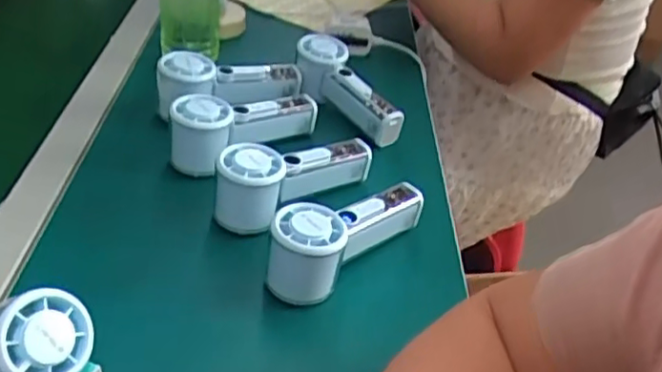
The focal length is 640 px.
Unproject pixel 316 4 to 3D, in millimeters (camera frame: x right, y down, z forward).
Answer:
(-21, -259, 914)

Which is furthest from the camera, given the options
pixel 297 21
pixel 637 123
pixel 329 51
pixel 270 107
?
pixel 637 123

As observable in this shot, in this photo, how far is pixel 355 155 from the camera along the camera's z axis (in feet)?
1.920

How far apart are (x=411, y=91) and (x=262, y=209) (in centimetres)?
53.9

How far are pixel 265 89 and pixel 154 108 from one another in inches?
4.56

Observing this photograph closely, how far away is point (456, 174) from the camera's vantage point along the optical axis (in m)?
0.958

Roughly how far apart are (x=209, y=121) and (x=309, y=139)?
14.0 cm

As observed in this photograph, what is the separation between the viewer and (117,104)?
0.628 meters

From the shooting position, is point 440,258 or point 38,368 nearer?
point 38,368

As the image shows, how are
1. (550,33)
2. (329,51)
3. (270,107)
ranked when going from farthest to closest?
(550,33)
(329,51)
(270,107)

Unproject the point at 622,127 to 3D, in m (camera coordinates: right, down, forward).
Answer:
(0.443, -0.089, 0.973)

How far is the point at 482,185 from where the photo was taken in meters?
0.964

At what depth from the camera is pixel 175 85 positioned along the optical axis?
0.617 metres

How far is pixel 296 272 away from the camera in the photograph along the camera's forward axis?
1.490ft

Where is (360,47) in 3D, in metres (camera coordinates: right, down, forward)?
(0.037, -0.178, 0.822)

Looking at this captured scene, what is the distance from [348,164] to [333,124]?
0.123 meters

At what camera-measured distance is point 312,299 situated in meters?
0.474

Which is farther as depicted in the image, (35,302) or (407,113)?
(407,113)

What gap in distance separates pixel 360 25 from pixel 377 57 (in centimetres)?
7.3

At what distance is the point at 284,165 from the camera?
0.531 metres

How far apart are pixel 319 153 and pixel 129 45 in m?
0.360

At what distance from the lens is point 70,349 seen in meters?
0.374

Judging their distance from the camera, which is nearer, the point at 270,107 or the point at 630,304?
the point at 630,304
